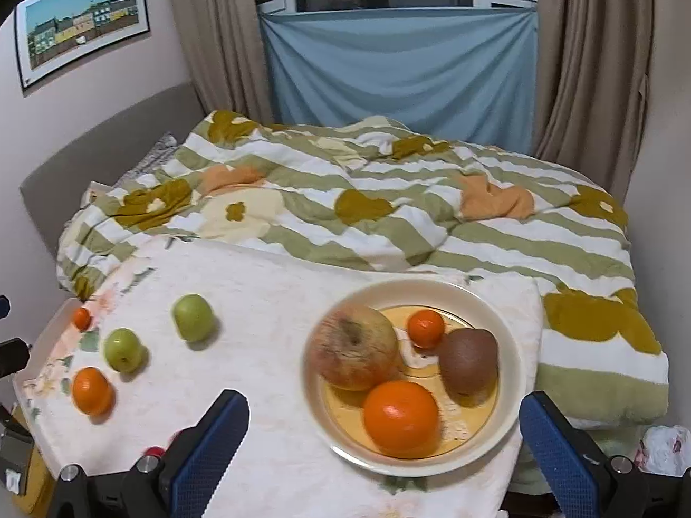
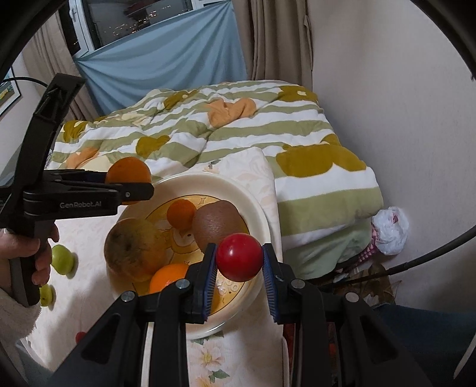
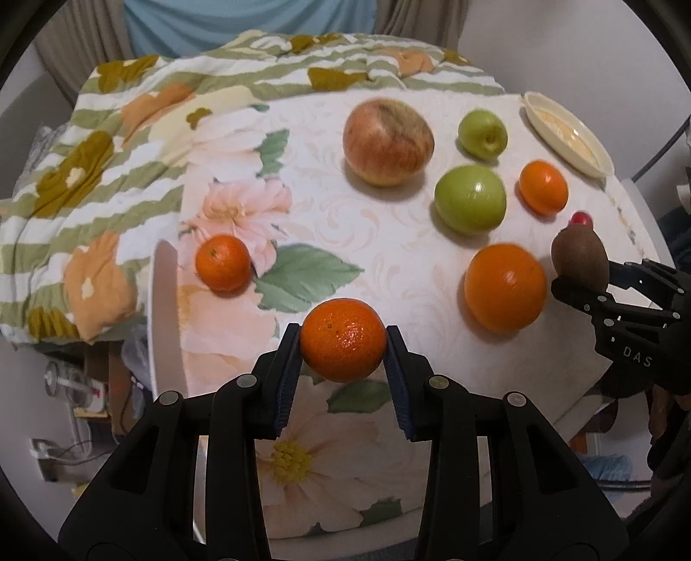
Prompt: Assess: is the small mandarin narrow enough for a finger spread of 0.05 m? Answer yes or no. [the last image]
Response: yes

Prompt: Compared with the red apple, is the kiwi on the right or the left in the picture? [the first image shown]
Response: right

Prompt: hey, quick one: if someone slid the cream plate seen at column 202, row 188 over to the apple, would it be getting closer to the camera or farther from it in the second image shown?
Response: closer

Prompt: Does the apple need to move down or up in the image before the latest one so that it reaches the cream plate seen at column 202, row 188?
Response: up

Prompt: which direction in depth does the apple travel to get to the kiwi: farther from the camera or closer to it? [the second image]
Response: farther

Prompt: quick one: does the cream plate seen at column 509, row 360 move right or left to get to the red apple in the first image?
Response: left

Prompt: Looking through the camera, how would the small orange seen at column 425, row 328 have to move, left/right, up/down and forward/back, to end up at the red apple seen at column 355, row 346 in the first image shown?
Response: 0.060 m to the left, 0.010 m down and 0.044 m back

